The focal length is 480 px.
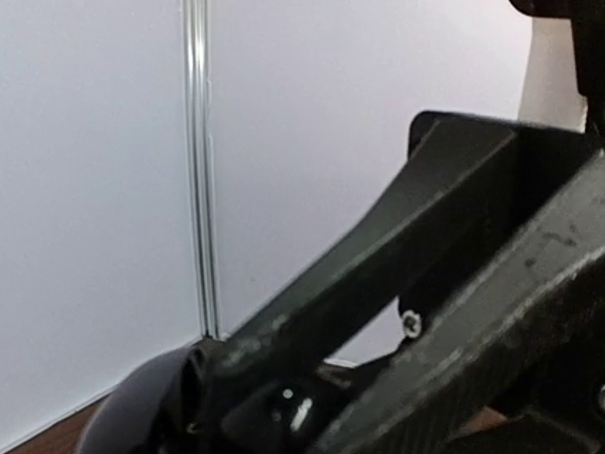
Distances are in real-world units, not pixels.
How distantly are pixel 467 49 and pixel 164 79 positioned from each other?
1.721 ft

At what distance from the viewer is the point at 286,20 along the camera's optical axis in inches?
31.66

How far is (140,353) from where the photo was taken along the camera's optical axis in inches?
31.39

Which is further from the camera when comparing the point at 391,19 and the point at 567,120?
the point at 391,19

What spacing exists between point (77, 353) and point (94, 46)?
48.6cm

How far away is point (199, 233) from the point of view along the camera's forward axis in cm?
93.3

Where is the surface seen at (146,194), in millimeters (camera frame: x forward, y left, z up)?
(808, 272, 59)

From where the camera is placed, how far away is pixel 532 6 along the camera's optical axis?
79mm

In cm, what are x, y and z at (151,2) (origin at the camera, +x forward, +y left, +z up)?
(77.9, 26.6, 41.2)

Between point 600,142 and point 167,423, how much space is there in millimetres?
93

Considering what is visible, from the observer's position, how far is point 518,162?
90 mm

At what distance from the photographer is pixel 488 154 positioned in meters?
0.082

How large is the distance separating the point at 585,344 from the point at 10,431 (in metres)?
0.710

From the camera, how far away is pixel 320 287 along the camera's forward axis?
62 mm

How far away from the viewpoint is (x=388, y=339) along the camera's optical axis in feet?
2.547

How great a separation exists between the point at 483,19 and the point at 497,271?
0.730 m

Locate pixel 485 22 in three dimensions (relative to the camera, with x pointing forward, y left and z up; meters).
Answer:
(0.657, -0.280, 0.316)

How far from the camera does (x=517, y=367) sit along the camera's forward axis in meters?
0.049

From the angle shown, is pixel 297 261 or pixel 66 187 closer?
pixel 66 187

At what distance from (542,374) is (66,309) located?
710 millimetres

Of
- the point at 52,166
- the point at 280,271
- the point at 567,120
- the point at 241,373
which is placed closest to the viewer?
the point at 241,373

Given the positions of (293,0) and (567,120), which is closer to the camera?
(567,120)

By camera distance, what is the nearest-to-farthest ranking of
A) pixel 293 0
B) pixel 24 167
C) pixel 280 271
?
pixel 24 167 → pixel 293 0 → pixel 280 271
